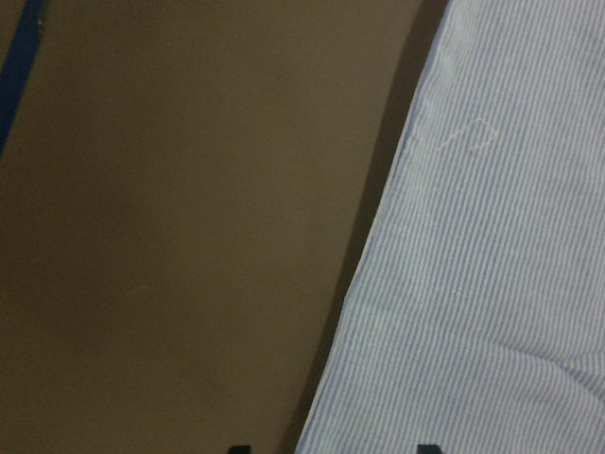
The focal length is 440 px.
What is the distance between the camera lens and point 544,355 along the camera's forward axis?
7.44 inches

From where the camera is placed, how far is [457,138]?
18.7cm

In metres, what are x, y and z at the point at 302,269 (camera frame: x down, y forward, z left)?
(0.016, 0.176, 0.000)

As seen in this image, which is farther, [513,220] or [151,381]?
[513,220]

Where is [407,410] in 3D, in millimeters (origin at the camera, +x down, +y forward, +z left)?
(73, 178, -43)

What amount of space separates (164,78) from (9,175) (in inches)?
2.65

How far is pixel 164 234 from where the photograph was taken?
0.169 metres

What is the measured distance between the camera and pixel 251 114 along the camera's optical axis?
175 millimetres

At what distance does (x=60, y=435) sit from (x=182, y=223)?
0.090m

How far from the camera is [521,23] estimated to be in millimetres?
193

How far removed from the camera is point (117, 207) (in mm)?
166

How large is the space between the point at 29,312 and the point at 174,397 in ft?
0.202

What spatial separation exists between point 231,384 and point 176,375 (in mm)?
21

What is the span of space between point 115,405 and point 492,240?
0.538ft

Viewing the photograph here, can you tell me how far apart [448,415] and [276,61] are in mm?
160

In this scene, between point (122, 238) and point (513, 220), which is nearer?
point (122, 238)

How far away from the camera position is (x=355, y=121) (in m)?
0.181

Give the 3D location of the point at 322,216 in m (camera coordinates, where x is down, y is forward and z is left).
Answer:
(-0.005, 0.178, -0.008)

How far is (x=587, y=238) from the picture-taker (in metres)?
0.194

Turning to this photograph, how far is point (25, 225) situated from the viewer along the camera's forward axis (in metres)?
0.162
